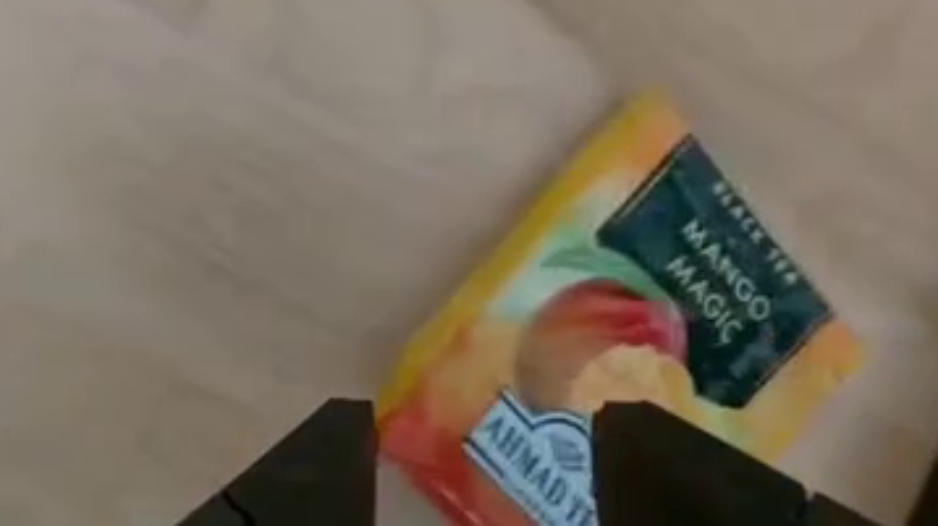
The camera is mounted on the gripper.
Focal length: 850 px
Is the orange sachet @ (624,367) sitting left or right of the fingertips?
Right.

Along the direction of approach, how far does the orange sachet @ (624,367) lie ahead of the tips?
~2.1 cm.

